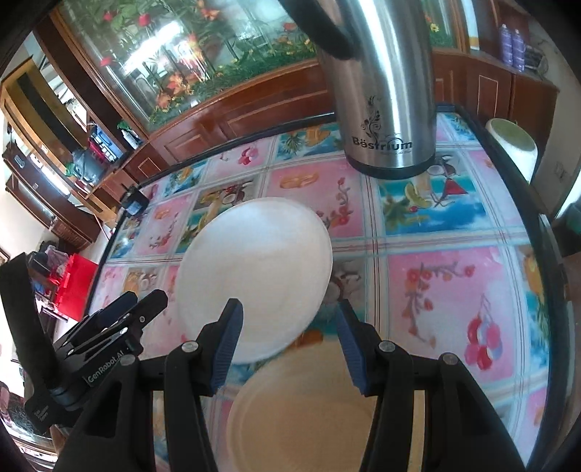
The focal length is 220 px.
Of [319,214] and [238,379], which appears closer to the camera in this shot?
[238,379]

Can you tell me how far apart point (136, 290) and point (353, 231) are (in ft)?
1.127

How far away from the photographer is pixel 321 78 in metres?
0.752

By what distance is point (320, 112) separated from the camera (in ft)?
2.969

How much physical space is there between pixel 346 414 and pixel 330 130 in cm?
36.8

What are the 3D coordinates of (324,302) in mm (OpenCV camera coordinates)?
(32, 50, 192)

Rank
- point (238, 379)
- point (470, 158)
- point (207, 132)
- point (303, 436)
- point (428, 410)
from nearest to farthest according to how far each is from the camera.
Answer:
1. point (428, 410)
2. point (303, 436)
3. point (238, 379)
4. point (470, 158)
5. point (207, 132)

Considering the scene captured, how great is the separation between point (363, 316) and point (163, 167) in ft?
4.921

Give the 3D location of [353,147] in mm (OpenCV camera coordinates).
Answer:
(73, -112, 230)

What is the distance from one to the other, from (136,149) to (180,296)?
4.631 feet

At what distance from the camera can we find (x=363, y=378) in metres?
0.067

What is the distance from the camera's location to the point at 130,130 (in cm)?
100.5

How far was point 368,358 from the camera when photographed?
0.235ft

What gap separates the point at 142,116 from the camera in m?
0.967

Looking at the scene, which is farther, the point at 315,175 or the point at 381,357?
the point at 315,175

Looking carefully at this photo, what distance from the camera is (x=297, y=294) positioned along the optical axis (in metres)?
0.202

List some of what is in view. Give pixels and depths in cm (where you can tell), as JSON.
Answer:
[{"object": "red bag", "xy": [74, 283]}, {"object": "cream bowl", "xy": [309, 410], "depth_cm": 14.5}]

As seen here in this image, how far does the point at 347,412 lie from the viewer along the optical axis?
0.134 meters
